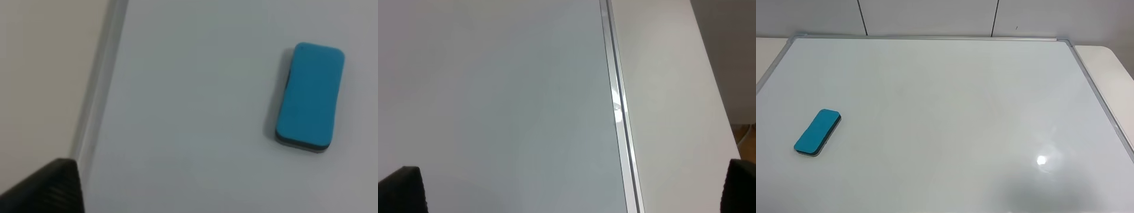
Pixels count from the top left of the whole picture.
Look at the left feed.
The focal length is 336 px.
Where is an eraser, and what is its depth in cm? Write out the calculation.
Pixel: (311, 96)
Edge pixels: (300, 147), (321, 46)
Size in pixels = √((321 − 300)² + (147 − 46)²) = 103 px
Actual size ≈ 9.3 cm
Distance = focal length × actual size ÷ size in pixels = 336 × 9.3 ÷ 103 = 30.3 cm
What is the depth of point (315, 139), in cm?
27.6
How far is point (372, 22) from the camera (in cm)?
33.6
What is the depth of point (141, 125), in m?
0.298
